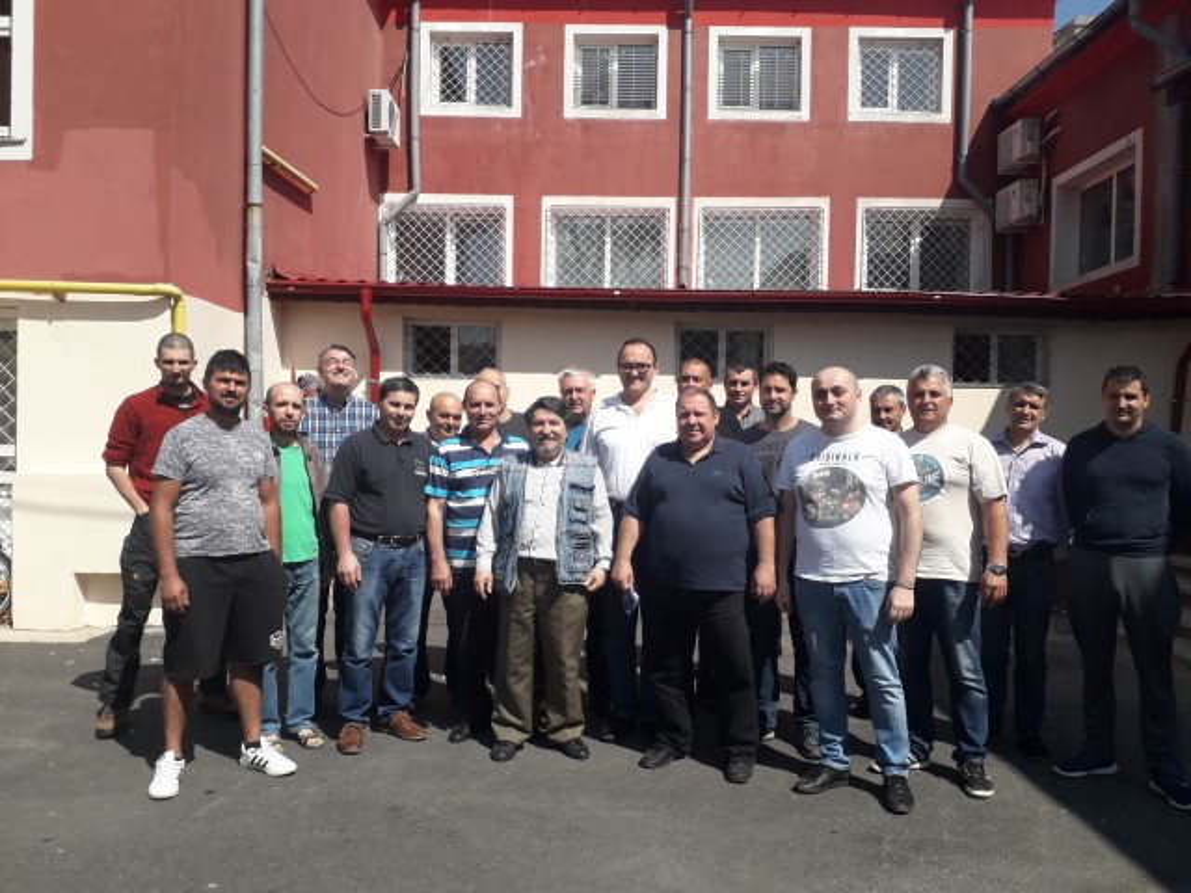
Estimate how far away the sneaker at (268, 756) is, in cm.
402.6
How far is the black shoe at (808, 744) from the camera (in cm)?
433.7
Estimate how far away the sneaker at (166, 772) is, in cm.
380.0
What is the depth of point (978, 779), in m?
3.907
